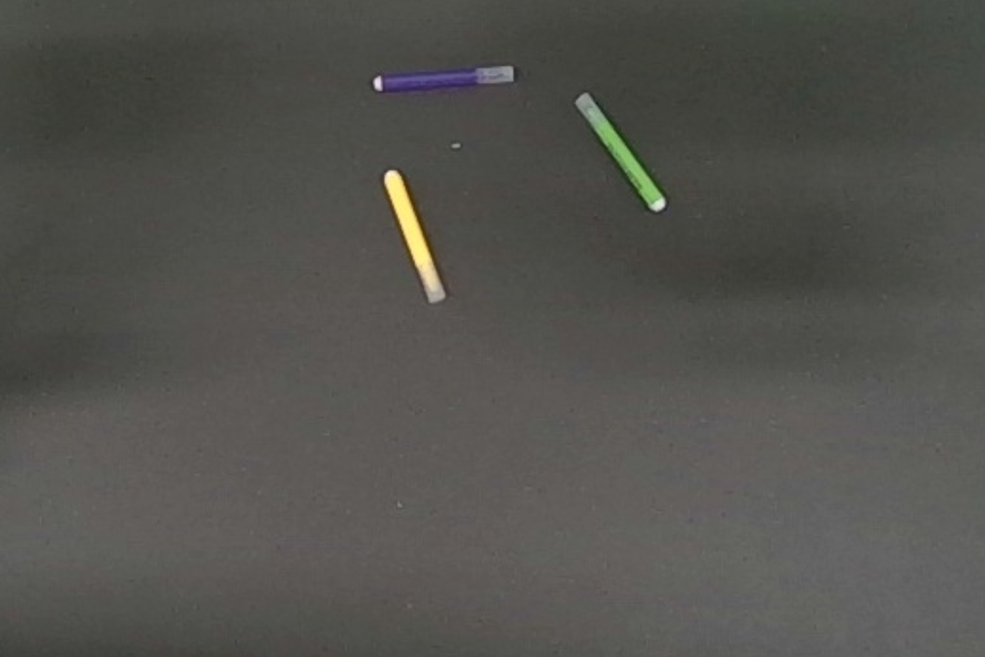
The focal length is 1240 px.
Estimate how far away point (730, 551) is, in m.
1.02
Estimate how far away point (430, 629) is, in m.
1.00
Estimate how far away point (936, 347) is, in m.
1.07
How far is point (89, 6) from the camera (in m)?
1.23
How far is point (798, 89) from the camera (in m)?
1.16
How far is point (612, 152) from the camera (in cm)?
113.6
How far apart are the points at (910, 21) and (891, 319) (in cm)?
30.5
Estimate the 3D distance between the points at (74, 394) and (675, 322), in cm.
53.2
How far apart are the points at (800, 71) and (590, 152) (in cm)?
21.9
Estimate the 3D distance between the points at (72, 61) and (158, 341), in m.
0.30
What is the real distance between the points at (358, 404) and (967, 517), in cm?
51.0
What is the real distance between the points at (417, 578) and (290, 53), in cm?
51.2
